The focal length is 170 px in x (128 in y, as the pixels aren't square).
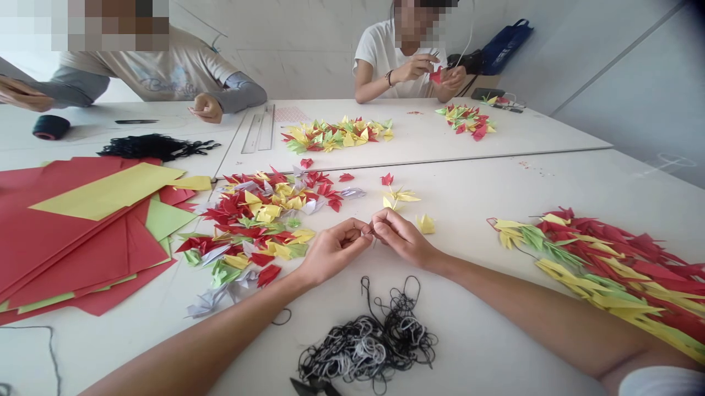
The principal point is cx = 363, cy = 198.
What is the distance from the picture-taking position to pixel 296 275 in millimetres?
219

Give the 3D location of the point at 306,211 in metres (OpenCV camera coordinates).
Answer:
(-0.110, 0.033, 0.337)

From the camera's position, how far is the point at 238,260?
26.6 centimetres

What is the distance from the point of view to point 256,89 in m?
0.667

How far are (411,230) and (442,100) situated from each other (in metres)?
0.899

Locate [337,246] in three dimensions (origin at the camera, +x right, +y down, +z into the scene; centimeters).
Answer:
(-3.6, 8.6, 23.4)

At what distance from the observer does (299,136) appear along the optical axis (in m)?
0.492

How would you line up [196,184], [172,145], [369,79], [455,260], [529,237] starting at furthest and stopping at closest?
[369,79], [172,145], [196,184], [529,237], [455,260]

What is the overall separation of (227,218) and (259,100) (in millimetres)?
696

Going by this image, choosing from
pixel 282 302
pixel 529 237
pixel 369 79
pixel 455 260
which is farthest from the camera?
pixel 369 79

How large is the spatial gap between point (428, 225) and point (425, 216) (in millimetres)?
24

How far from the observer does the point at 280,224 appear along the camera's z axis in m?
0.309

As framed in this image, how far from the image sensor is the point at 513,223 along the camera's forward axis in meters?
0.348

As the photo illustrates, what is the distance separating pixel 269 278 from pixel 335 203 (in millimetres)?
190

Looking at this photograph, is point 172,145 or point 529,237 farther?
point 172,145

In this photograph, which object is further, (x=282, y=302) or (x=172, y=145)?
(x=172, y=145)

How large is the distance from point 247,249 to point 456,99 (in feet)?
3.781

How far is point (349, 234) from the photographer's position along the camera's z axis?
0.860ft

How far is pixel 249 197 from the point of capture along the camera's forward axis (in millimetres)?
314

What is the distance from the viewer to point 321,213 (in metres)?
0.349

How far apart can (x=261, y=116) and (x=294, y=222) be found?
1.952 ft

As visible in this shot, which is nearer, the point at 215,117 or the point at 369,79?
the point at 215,117

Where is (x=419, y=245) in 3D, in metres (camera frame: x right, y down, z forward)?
(0.077, 0.088, 0.242)
